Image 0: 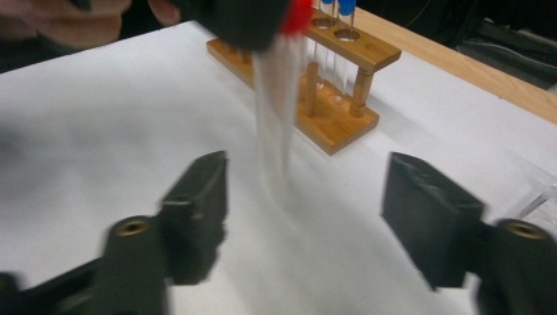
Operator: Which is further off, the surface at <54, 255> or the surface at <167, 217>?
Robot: the surface at <54, 255>
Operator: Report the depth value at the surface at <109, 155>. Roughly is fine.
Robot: around 27 centimetres
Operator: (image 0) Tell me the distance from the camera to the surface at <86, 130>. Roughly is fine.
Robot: around 29 centimetres
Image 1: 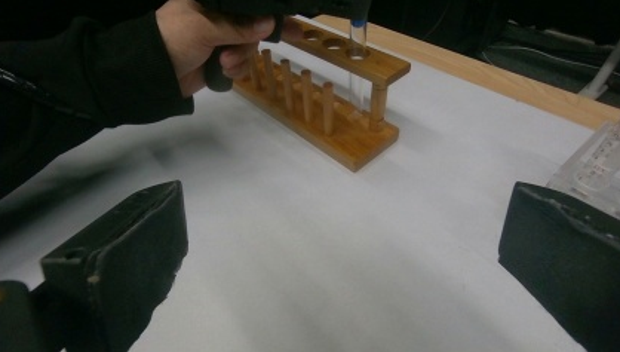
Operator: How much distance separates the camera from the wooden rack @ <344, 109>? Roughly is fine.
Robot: around 35 centimetres
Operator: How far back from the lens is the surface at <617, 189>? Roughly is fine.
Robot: around 19 centimetres
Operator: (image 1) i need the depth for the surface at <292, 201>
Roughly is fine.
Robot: around 29 centimetres
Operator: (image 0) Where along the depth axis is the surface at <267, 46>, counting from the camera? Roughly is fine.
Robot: around 8 centimetres
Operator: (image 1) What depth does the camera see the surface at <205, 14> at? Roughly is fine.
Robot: around 23 centimetres
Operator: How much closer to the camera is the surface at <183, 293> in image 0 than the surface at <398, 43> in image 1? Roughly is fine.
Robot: 34 centimetres
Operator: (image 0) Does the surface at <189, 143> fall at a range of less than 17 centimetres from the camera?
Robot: no
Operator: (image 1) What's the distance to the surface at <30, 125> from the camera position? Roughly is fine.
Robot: around 23 centimetres
